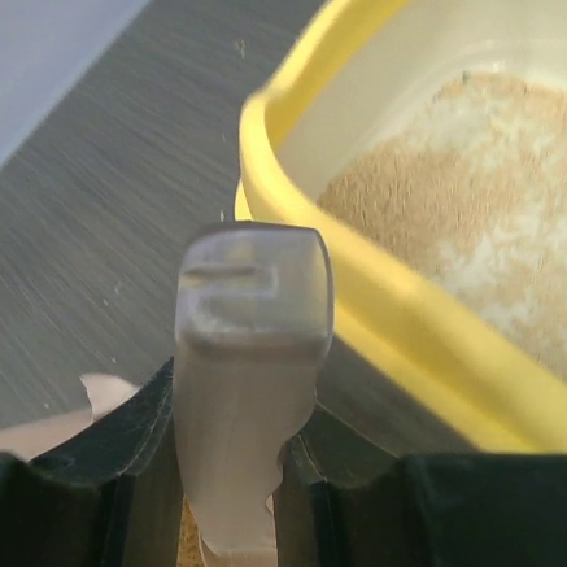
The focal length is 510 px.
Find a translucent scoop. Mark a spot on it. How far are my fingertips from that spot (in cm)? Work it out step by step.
Where the fingertips would meet: at (228, 372), depth ≈ 14.9 cm
Translucent scoop: at (254, 305), depth ≈ 8.4 cm
Forward = object depth - fingertip depth = 8.4 - 14.9 = -6.5 cm
Right of the fingertips ≈ 0.6 cm
Down from the fingertips ≈ -1.9 cm
Distance = √(forward² + right² + down²) = √((-6.5)² + 0.6² + (-1.9)²) = 6.8 cm
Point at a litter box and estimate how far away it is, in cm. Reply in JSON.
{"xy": [370, 61], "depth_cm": 35.9}
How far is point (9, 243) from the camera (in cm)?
52.3
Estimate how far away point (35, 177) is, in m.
0.544
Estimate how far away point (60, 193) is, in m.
0.521
